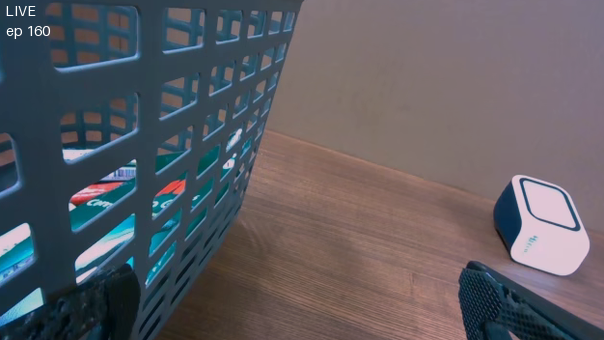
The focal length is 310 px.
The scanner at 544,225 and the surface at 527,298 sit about 45 cm from each other.
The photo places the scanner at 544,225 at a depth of 43 cm.
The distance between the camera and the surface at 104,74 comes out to 8 cm.
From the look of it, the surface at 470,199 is 59 cm from the camera.
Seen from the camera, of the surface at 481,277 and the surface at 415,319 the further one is the surface at 415,319.
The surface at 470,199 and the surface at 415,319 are 35 cm apart.
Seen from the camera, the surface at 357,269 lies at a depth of 36 cm.
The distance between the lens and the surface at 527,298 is 7 cm.
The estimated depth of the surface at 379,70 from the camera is 56 cm.
